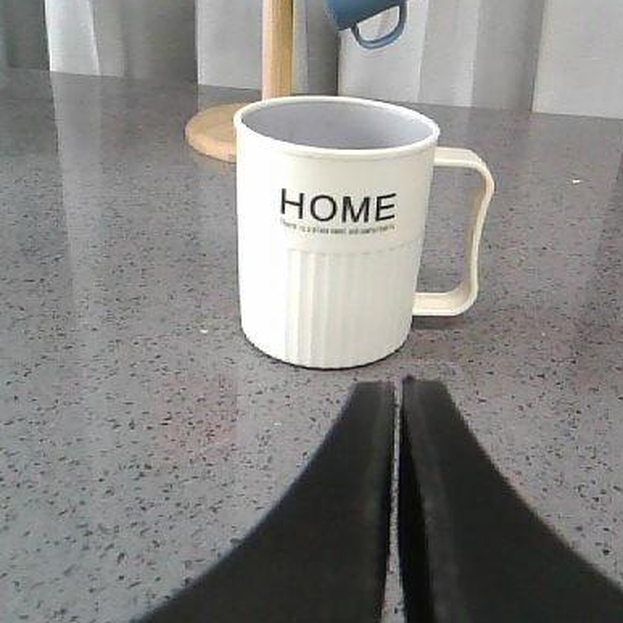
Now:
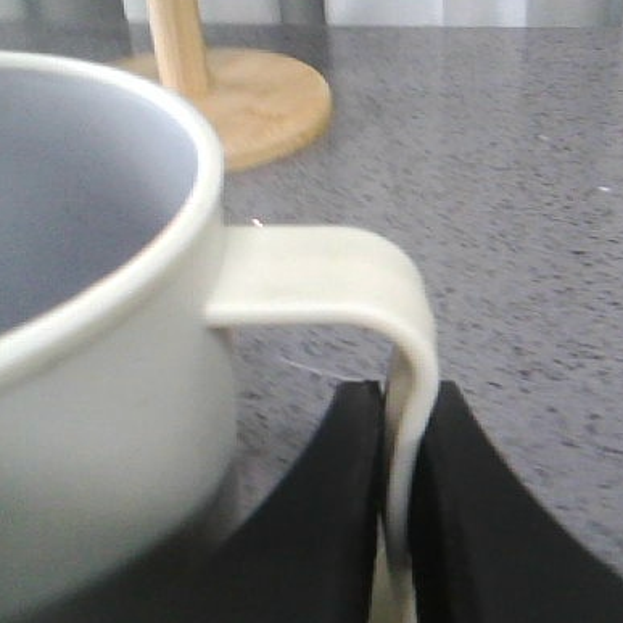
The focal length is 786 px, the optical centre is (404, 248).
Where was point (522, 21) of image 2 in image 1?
[468, 103]
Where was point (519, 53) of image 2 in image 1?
[467, 121]
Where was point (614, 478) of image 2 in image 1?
[536, 277]
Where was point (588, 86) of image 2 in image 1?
[513, 140]
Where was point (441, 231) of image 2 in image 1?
[441, 198]
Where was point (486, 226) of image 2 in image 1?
[465, 197]
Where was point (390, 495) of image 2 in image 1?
[479, 200]
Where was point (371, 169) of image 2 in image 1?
hidden
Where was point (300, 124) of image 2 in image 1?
hidden
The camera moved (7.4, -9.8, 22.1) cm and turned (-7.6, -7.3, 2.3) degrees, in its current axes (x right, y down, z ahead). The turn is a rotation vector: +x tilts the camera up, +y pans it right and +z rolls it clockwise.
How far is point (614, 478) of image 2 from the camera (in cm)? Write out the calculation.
Same point in image 1: (536, 277)
Lens distortion: small
Without the rotation = (536, 277) rotated by (7.6, 7.3, -2.3) degrees = (642, 164)
Shift in y = 164 - 478 = -314 px
Pixels from centre = 164 - 248 = -84 px
Depth = (focal length * move down - pixels from centre * move ahead) / shift = (786 * (-9.8) - (-84) * 22.1) / (-314) = (-7702.8 - (-1856.4)) / (-314) = -5846.4 / (-314) = 18.6 cm
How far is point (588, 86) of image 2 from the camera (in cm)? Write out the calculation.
Same point in image 1: (513, 140)
Lens distortion: small
Without the rotation = (513, 140) rotated by (7.6, 7.3, -2.3) degrees = (615, 20)
Shift in y = 20 - 86 = -66 px
Pixels from centre = 20 - 248 = -228 px
Depth = (focal length * move down - pixels from centre * move ahead) / shift = (786 * (-9.8) - (-228) * 22.1) / (-66) = (-7702.8 - (-5038.8)) / (-66) = -2664 / (-66) = 40.4 cm
